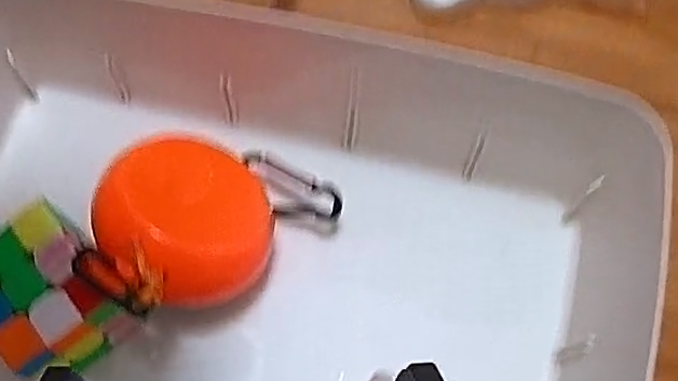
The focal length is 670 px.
### When you look at this photo, can you tell me which of the two, the white tray located at (463, 256) or the colour cube located at (38, 314), is positioned farther away from the camera that took it?
The white tray

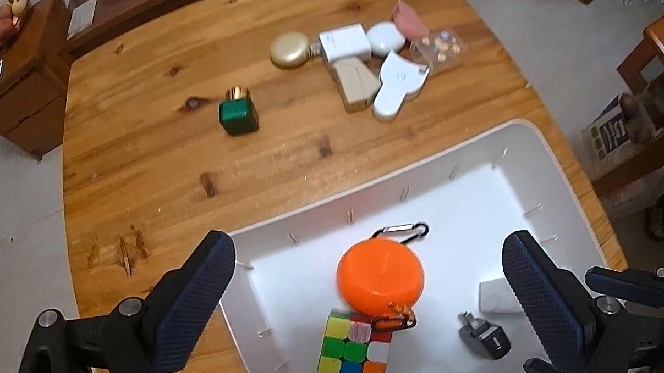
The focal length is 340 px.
### When you look at this photo, can you tell me which of the two, the round orange case located at (380, 277) or the gold compact located at (292, 49), is positioned farther away from the camera that took it?
The gold compact

